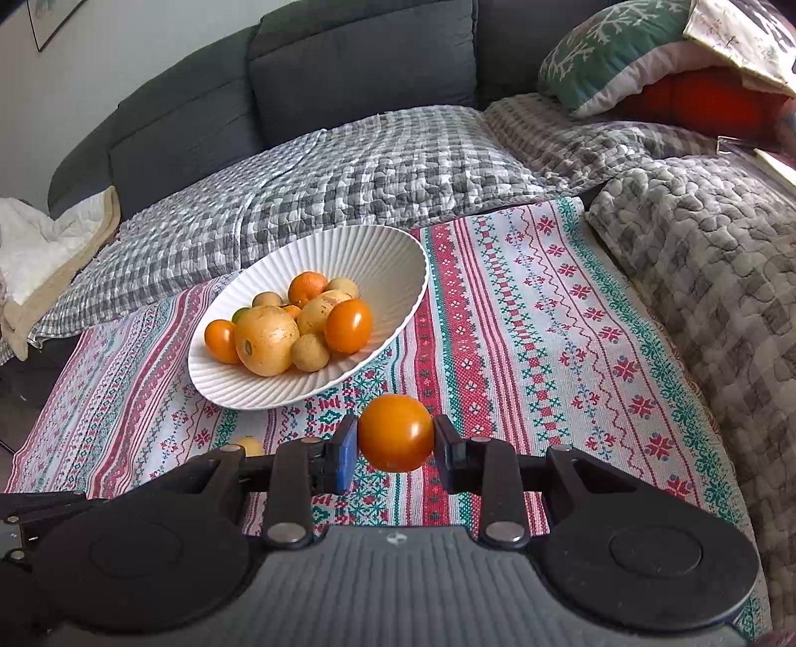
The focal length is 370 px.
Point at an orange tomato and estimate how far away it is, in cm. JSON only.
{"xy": [396, 430], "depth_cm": 12.3}
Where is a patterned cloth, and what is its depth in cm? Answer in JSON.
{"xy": [529, 340], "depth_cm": 22.8}
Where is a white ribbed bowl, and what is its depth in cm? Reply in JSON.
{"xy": [385, 261], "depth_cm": 30.8}
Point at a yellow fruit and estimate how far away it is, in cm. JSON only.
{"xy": [266, 333], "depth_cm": 23.8}
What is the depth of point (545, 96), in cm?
58.1
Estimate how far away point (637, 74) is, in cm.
28.8
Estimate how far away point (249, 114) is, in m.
0.801
